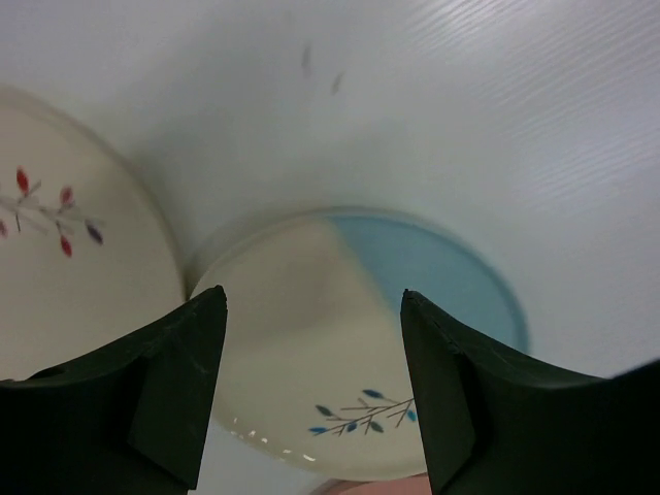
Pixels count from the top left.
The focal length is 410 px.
Q1. Please indicate whether the red-sprig plate at x=62, y=279 is to the left or right of the robot's gripper in the image.
A1. left

Q2. Are the jaws located left of the blue plate at x=361, y=330 in this frame?
A2. Yes.

Q3. Advancing 2 centimeters: do the gripper fingertips pass the blue plate at x=361, y=330?
A3. No.

